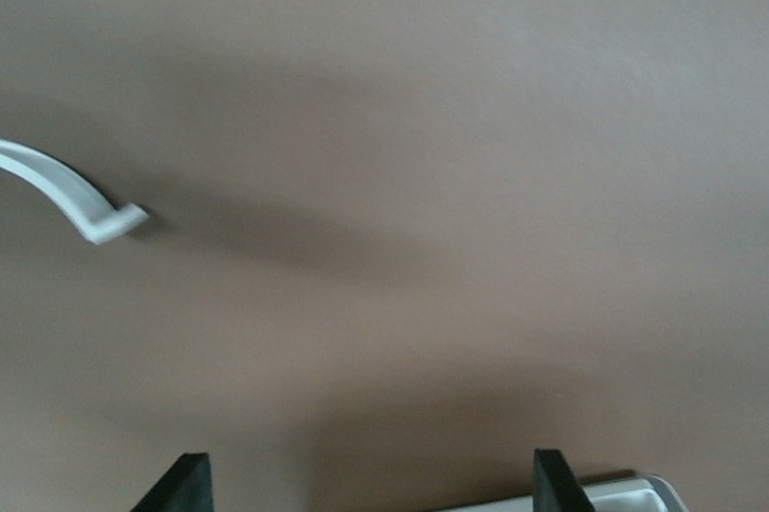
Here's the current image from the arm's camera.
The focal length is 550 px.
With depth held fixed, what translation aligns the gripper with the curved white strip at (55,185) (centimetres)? left: 18.8 centimeters, then up: 8.9 centimeters
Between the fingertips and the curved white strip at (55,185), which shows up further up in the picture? the curved white strip at (55,185)
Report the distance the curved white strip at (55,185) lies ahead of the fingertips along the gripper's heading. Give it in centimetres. about 14.5 centimeters
